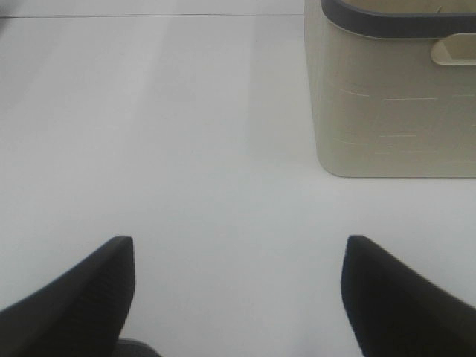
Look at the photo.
- Say whether the arm needs to shift left or right to align with the beige bin at column 387, row 111.
= right
- What depth would a depth sensor at the camera report for the beige bin at column 387, row 111 (centimetres)?
= 35.4
